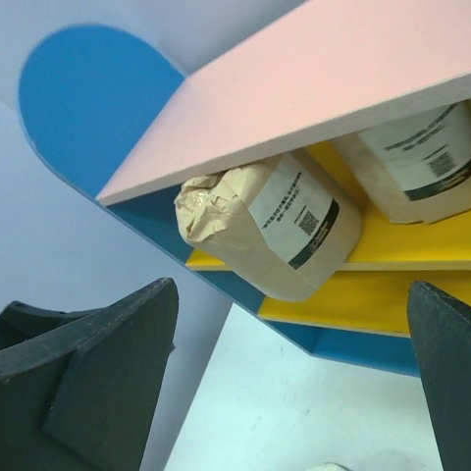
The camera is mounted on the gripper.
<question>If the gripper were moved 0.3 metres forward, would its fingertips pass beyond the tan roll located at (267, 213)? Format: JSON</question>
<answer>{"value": true}</answer>
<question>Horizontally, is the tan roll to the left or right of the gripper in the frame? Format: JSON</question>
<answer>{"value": "left"}</answer>
